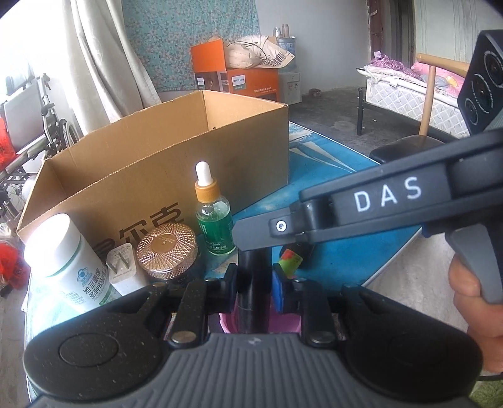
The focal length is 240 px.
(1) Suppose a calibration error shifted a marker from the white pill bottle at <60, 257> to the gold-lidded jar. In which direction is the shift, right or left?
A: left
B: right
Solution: B
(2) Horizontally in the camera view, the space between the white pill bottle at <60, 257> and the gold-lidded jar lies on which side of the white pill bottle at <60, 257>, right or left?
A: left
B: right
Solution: B
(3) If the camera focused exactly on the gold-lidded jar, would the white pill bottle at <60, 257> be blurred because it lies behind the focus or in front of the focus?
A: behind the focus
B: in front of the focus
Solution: B
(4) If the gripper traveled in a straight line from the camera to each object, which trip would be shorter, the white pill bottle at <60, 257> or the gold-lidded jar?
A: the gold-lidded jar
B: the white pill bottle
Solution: B
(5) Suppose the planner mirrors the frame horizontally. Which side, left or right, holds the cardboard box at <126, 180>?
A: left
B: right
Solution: B
